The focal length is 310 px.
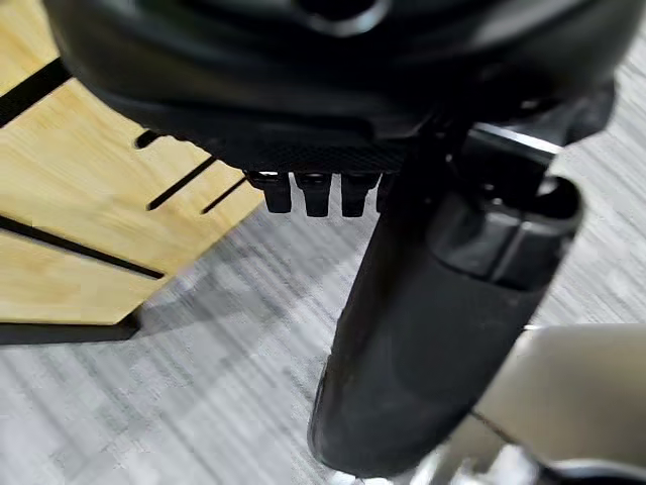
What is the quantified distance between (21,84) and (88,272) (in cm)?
25.5

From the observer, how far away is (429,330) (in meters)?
0.07

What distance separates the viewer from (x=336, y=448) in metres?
0.10

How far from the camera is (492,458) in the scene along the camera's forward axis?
174mm

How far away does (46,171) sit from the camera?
0.805 feet

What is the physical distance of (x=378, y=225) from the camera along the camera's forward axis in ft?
0.23

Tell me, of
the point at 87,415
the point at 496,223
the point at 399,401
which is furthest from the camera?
the point at 87,415

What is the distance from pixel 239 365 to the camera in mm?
618

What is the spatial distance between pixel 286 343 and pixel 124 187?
1.373 ft

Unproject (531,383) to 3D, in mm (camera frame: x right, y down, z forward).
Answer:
(143, 96, 228)

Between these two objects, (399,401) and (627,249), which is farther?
(627,249)

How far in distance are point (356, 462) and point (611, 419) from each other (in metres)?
0.18

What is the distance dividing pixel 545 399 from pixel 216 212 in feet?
1.56

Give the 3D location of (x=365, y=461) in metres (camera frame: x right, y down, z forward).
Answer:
(0.008, 0.064, 0.094)

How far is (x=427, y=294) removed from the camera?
0.06 m

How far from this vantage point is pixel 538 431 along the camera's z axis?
0.620 feet

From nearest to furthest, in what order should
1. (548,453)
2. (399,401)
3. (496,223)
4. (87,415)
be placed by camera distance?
(496,223), (399,401), (548,453), (87,415)

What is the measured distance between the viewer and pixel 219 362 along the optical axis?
61.8 cm

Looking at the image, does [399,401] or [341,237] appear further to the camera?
[341,237]

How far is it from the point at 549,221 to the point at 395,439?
0.07 metres

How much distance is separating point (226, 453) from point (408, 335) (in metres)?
0.67

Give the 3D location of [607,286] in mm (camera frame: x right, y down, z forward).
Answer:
(597, 72, 683)

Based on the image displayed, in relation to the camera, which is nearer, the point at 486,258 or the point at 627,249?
the point at 486,258
